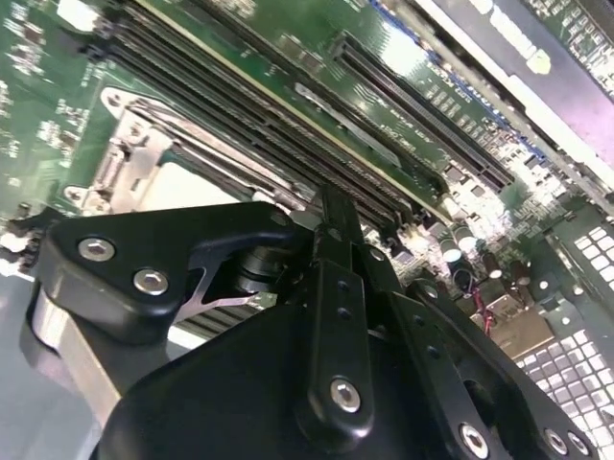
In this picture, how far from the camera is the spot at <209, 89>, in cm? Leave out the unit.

14.4

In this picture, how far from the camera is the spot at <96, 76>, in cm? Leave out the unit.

14.5

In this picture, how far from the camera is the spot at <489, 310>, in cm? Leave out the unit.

19.5

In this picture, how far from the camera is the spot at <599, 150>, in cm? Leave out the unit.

8.0

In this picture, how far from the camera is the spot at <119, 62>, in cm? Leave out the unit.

13.7

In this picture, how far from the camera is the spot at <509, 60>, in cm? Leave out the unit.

7.1

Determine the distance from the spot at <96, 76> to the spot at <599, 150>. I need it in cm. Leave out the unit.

16.3

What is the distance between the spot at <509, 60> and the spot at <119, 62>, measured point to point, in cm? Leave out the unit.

12.9

